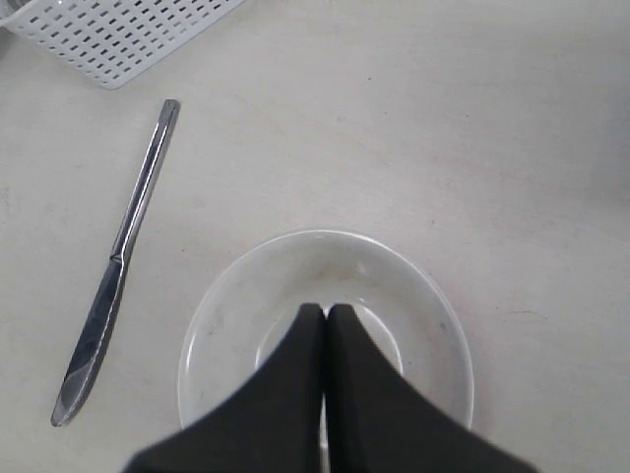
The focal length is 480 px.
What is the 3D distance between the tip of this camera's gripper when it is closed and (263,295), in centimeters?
13.2

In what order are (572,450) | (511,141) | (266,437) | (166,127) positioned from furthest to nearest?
(166,127), (511,141), (572,450), (266,437)

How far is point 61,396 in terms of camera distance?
11.48 inches

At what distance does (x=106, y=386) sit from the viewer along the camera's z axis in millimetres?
290

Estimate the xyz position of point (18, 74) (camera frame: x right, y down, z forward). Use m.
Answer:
(-0.234, -0.113, 0.386)

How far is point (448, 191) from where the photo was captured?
27.0 cm

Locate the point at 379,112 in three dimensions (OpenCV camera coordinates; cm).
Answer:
(4.0, -6.4, 29.5)

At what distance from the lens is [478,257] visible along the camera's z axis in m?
0.256

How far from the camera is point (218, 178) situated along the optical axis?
0.312 metres

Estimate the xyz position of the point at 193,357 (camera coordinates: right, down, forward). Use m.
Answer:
(-0.057, 0.065, 0.228)

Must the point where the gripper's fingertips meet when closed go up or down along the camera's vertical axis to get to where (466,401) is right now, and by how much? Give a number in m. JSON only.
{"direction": "down", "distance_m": 0.045}

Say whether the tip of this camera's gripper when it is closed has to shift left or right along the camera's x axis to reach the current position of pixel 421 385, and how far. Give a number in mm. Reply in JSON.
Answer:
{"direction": "right", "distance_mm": 50}

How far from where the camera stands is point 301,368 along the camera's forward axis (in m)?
0.084

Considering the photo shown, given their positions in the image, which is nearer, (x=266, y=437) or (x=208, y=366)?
(x=266, y=437)

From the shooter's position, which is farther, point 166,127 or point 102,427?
point 166,127

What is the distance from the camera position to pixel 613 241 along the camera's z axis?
0.242 meters

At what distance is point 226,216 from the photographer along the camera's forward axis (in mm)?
302

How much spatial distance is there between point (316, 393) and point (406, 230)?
0.656 feet

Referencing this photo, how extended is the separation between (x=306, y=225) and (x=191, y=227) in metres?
0.076

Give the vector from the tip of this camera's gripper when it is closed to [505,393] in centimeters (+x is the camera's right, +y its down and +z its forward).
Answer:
(9.0, 5.1, 11.5)

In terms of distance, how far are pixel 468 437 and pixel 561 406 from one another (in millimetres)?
198

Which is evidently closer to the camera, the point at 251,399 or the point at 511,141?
the point at 251,399

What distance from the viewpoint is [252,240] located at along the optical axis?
29.3 cm

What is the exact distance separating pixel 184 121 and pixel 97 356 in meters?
0.159

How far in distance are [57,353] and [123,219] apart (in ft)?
0.300

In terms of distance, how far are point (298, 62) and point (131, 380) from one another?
22.3cm

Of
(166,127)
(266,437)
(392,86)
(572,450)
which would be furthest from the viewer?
(166,127)
